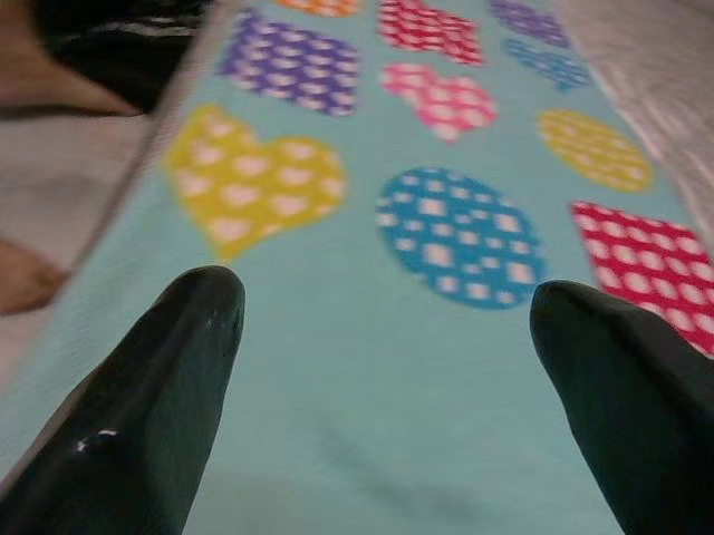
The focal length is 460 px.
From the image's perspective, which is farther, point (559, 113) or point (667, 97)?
point (667, 97)

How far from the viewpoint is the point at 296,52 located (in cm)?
41.7

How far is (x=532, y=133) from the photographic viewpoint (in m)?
0.460

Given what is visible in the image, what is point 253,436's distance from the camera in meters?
0.196

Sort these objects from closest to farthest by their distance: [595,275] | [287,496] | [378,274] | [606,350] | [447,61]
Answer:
[606,350]
[287,496]
[378,274]
[595,275]
[447,61]

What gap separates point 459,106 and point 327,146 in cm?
17.5

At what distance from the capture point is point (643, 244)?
0.394 meters

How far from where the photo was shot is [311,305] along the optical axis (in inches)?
9.78

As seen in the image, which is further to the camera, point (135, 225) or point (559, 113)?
point (559, 113)

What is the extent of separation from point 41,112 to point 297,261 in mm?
851

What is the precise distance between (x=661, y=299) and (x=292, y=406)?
0.305 m

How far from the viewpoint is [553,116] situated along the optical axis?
19.71 inches

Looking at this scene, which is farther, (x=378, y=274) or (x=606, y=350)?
(x=378, y=274)

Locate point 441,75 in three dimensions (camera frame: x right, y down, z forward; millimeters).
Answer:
(84, -204, 479)

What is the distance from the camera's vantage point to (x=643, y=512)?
0.067 m

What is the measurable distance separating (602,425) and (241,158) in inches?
10.92

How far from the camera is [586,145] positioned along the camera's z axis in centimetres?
48.0

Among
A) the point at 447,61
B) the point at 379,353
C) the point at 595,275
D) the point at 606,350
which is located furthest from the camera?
the point at 447,61

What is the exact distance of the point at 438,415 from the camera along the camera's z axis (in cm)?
22.8

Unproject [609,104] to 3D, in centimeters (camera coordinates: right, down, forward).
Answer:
(31.8, -21.0, 57.9)

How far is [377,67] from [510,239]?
0.743 ft

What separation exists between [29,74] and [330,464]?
89.7 centimetres

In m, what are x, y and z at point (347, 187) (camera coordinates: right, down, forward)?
(-0.010, -0.057, 0.321)
